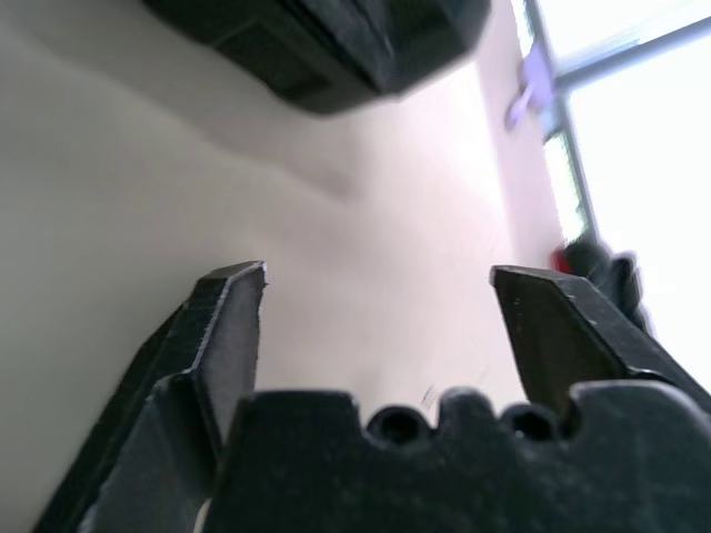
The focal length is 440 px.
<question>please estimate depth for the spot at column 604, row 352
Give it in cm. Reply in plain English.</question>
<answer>About 6.3 cm from the camera.</answer>
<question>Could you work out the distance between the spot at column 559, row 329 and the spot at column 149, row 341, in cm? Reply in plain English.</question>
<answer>Roughly 6.7 cm in a straight line.</answer>
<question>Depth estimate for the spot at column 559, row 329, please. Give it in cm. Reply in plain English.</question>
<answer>The spot at column 559, row 329 sits about 7.5 cm away.</answer>
